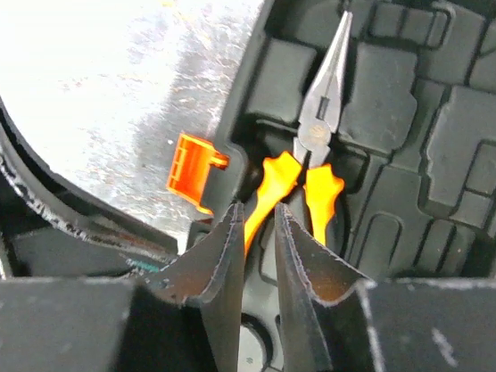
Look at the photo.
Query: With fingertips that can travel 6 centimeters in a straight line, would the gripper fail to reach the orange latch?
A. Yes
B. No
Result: A
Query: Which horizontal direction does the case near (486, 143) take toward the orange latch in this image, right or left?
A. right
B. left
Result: B
